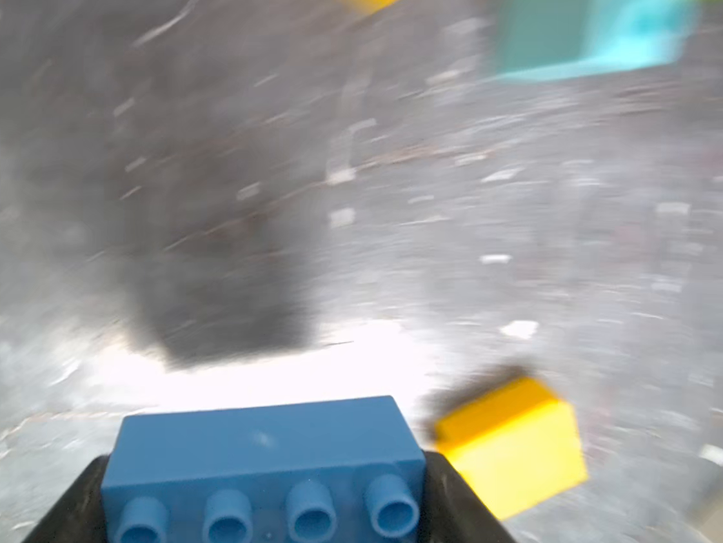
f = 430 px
Prompt: Taking the spot at pixel (510, 113) as the reference, how far behind it is the spot at pixel (645, 463) in depth?
Response: roughly 64 millimeters

Prompt: Taking the spot at pixel (28, 135) as the reference, how far behind it is the spot at pixel (513, 106) in depth?
Response: roughly 47 millimeters

Prompt: Taking the spot at pixel (210, 137) as the reference, how far behind it is the spot at pixel (326, 237) in depth?
Response: roughly 20 millimeters

Prompt: Between the spot at pixel (210, 137) and the spot at pixel (28, 135), how far is it?
Response: roughly 50 millimeters

Prompt: Give me the range from the camera to the spot at pixel (43, 115).
Response: roughly 100 millimeters

Prompt: Estimate the real-world distance between the spot at pixel (513, 106) and the spot at pixel (326, 237).
Response: roughly 70 millimeters

Prompt: Compute the norm of the vector from the spot at pixel (645, 463) to the spot at pixel (510, 113).
Response: roughly 150 millimeters

